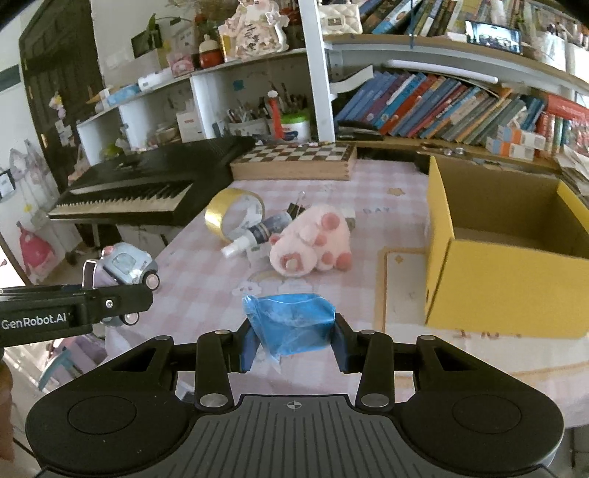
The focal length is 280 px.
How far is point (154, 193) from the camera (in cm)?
65.2
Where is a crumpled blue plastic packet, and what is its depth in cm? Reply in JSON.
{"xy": [291, 324], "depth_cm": 12.1}
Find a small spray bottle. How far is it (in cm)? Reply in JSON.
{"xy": [258, 232], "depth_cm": 40.3}
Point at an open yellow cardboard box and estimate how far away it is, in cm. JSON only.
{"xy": [504, 279], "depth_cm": 19.5}
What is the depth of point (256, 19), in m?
0.489
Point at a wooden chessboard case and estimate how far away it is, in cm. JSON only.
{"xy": [295, 162], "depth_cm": 58.3}
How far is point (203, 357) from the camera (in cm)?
7.7
